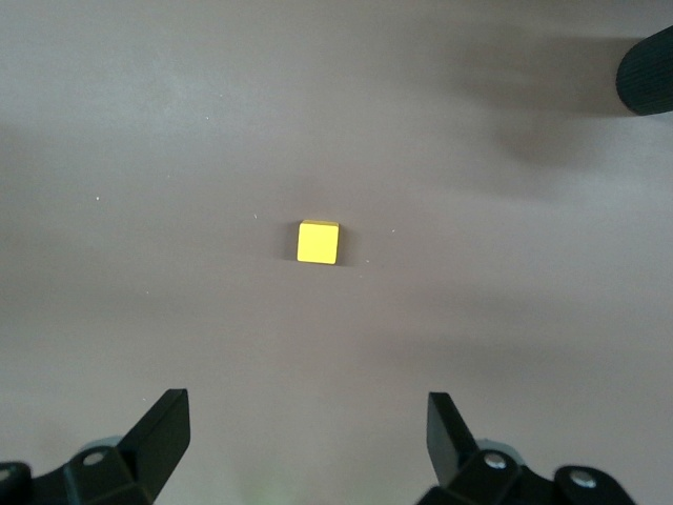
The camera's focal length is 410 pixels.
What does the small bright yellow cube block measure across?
4.8 centimeters
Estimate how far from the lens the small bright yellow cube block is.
52.0 centimeters
